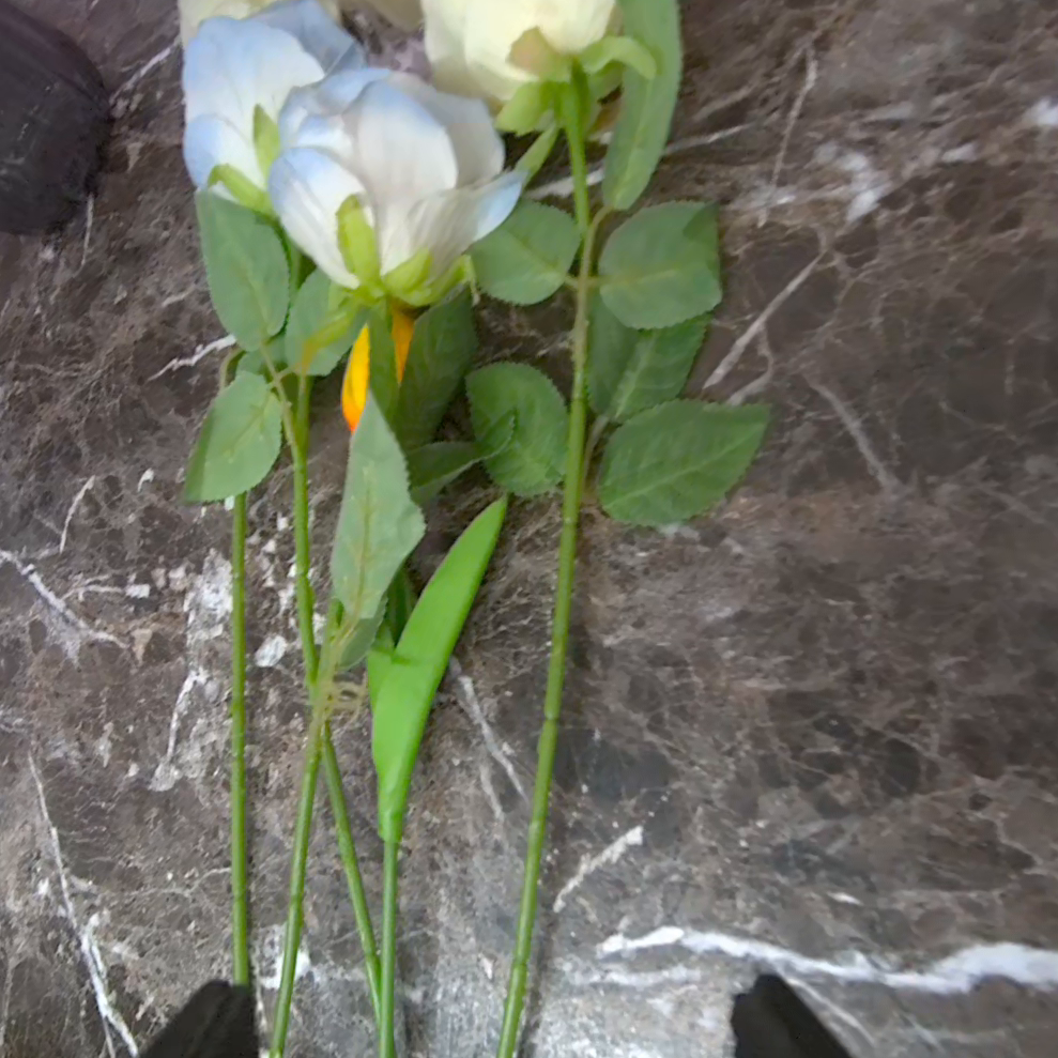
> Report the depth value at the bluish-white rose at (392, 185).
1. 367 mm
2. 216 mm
2. 216 mm
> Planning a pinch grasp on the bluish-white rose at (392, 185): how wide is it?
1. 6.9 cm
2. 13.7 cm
1. 6.9 cm
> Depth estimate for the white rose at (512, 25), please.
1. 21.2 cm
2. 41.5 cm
1. 21.2 cm
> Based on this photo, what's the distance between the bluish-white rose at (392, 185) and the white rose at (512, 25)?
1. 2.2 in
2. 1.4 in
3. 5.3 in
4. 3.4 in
1. 2.2 in
